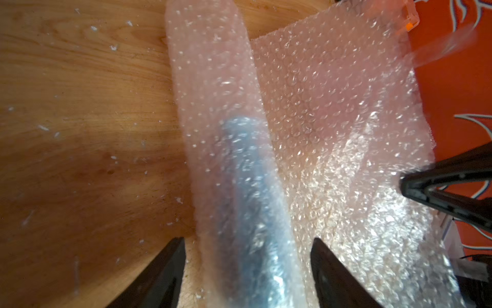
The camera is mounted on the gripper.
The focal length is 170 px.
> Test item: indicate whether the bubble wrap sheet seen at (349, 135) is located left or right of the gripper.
right
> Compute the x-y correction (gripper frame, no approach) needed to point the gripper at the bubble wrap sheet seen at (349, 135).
3.4 inches right; 1.2 inches up
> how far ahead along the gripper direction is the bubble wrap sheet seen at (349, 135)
3.0 inches
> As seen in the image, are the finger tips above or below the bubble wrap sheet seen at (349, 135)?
below
